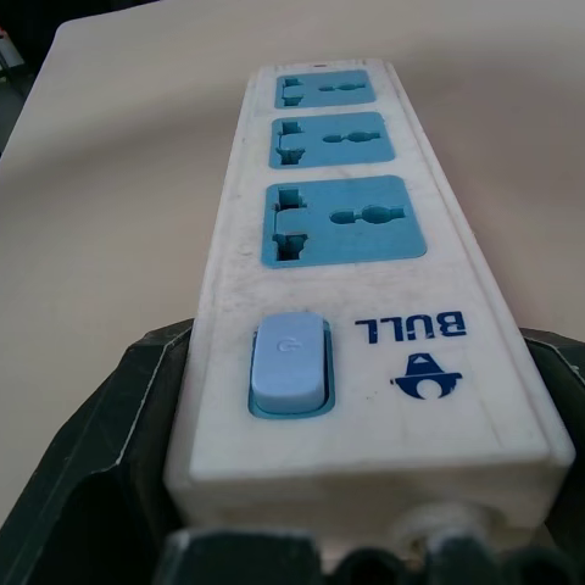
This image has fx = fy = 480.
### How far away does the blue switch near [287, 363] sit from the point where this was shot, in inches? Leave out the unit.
2.7

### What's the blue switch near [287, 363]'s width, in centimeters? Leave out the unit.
1.2

